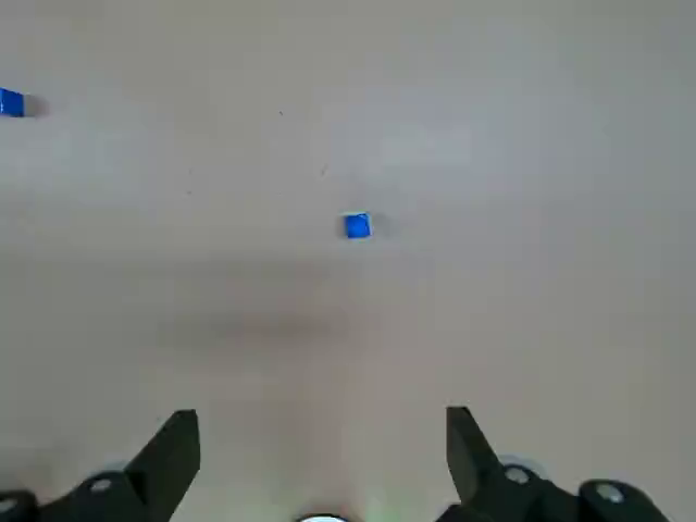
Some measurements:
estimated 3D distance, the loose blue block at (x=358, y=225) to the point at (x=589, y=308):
0.373 m.
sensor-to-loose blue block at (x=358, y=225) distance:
0.564 m.
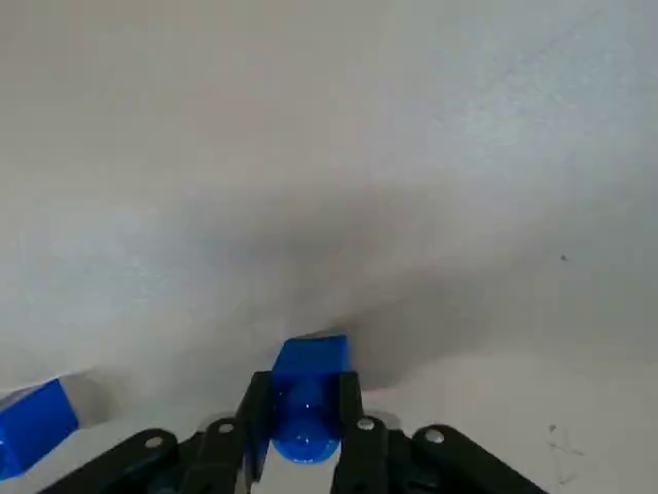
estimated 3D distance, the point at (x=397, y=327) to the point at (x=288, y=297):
0.053 m.
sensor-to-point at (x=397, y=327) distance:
0.186 m.
